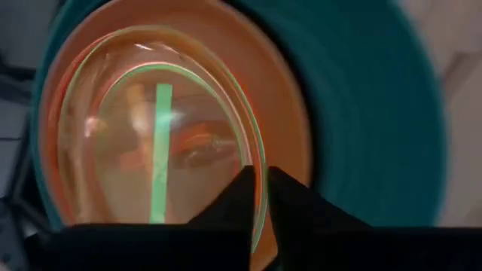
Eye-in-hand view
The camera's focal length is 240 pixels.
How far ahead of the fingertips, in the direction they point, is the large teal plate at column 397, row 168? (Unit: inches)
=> Approximately 1.0 inches.
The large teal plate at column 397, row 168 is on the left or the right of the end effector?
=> The answer is right.
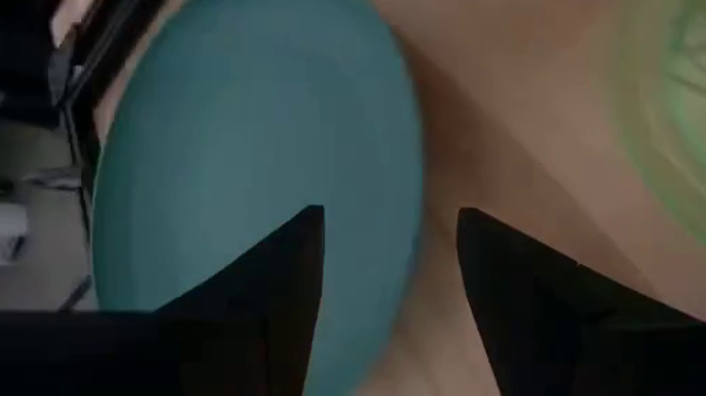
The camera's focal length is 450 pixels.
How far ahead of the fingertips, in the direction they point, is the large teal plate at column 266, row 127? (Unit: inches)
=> Approximately 6.0 inches.
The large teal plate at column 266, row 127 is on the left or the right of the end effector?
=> The answer is left.
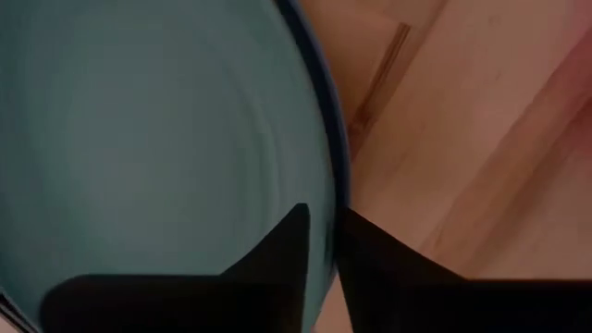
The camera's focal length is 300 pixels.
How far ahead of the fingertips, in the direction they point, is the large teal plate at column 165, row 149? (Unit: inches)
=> Approximately 2.3 inches.
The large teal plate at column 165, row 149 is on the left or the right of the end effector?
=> The answer is left.
